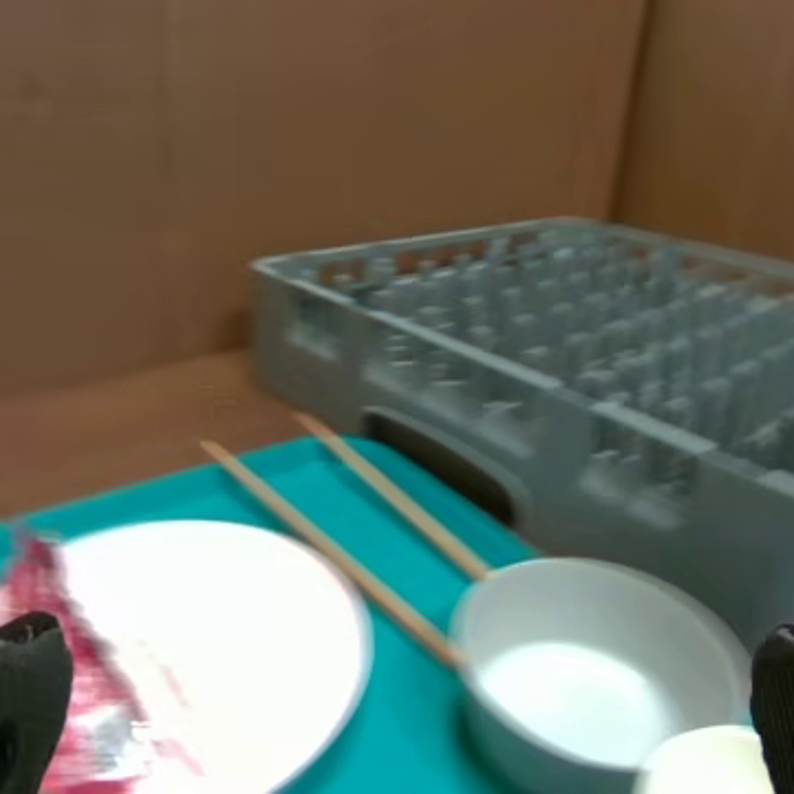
closer to fingertips, the teal tray at (x=400, y=750) vs the white plate at (x=204, y=592) = the teal tray
